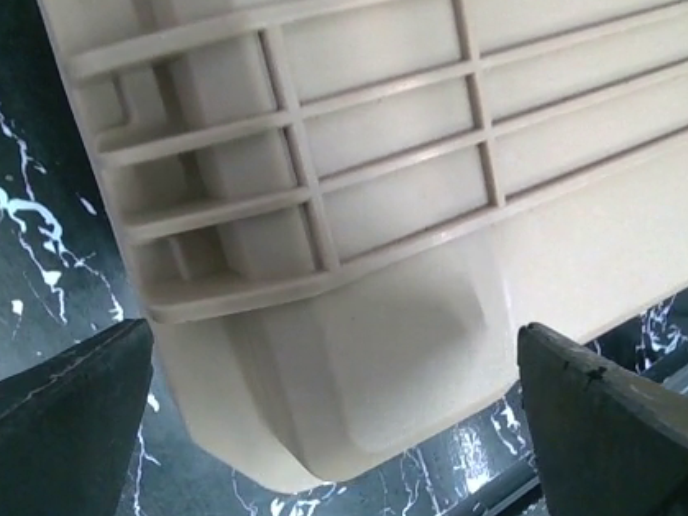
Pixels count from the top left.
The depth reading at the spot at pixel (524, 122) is 6 inches.
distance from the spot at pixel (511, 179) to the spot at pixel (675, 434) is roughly 4 inches
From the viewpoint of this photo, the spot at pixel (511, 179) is 6 inches away.
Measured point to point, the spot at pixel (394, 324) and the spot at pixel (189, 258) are 2 inches apart.
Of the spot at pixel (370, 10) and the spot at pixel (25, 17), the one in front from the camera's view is the spot at pixel (370, 10).
